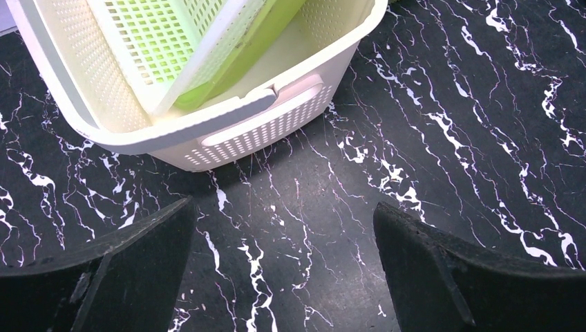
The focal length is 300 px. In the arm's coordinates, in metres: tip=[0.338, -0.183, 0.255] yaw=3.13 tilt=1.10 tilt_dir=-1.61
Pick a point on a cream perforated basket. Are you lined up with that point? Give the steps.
Cream perforated basket: pixel (281, 95)
Spot straight below the gripper: (279, 225)
Gap right in the picture ≈ 0.000 m
Gap up in the picture ≈ 0.095 m
Picture right, in the arm's axes = (cos(yaw), sin(yaw)) = (cos(3.13), sin(3.13)) = (-1.000, 0.012)
Picture up, in the arm's axes = (-sin(yaw), cos(yaw)) = (-0.012, -1.000)
Move = gap right × picture right + gap up × picture up = 0.000 × (-1.000, 0.012) + 0.095 × (-0.012, -1.000) = (-0.001, -0.095) m
Goal = tip + move = (0.338, -0.183) + (-0.001, -0.095) = (0.337, -0.278) m
Distance to move = √((-0.001)² + (-0.095)²) = 0.095 m
Lined up (within 0.02 m)? 0.095 ≥ 0.02, so no
